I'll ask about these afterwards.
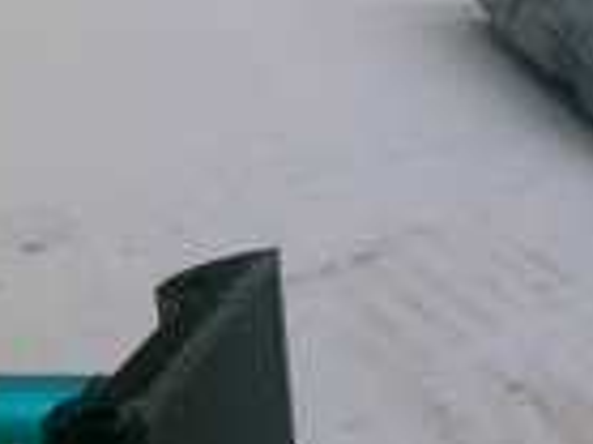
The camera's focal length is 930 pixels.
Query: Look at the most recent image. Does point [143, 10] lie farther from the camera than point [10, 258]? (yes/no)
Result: Yes
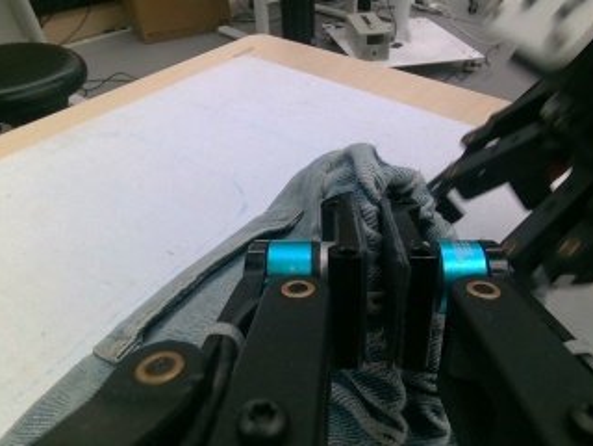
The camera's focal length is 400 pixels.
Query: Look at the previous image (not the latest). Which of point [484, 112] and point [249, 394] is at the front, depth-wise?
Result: Point [249, 394]
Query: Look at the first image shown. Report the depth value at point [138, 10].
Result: 13.7 in
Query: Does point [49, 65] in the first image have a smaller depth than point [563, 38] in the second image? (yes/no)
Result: No
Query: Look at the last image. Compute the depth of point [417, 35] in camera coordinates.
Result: 84.9 in
